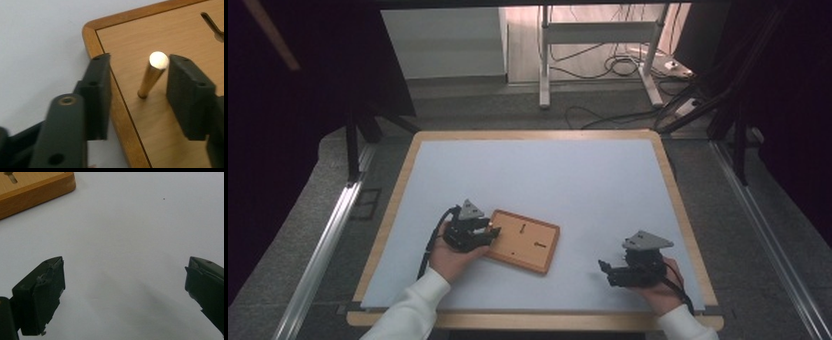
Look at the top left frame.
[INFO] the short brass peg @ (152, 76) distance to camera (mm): 80
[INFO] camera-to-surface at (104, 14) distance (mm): 164
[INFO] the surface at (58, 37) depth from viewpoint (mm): 154
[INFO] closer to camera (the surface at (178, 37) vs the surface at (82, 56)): surface at (178, 37)
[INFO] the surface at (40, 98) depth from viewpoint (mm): 133
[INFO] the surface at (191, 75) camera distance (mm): 79
